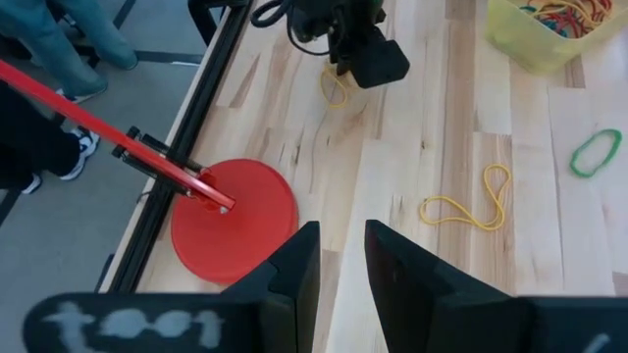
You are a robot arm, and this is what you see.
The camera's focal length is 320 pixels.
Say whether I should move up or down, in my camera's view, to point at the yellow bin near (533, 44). Up
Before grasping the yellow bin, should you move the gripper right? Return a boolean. True
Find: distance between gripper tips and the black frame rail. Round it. Approx. 34 centimetres
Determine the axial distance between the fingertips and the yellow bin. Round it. Approx. 33 centimetres
